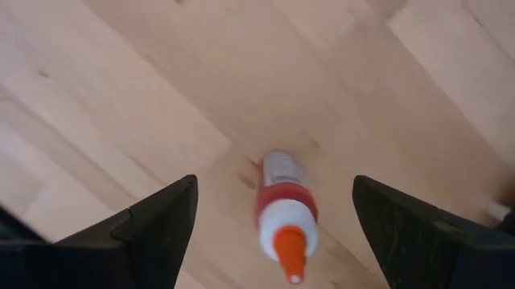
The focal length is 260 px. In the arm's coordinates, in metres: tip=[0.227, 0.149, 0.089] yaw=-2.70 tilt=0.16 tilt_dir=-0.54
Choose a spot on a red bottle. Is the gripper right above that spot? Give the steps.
Red bottle: pixel (281, 210)
Going straight down, the gripper lands at: (282, 140)
Error right in the picture ≈ -0.001 m
Error up in the picture ≈ -0.018 m
Picture right, in the arm's axes = (cos(yaw), sin(yaw)) = (cos(-2.70), sin(-2.70)) = (-0.904, -0.427)
Picture up, in the arm's axes = (-sin(yaw), cos(yaw)) = (0.427, -0.904)
Move = error right * picture right + error up * picture up = -0.001 * (-0.904, -0.427) + (-0.018) * (0.427, -0.904) = (-0.007, 0.017) m
New position = tip + move = (0.227, 0.149) + (-0.007, 0.017) = (0.220, 0.166) m
Length of the move = sqrt((-0.007)^2 + 0.017^2) = 0.018 m
Lined up (within 0.02 m)? 0.018 < 0.02, so yes
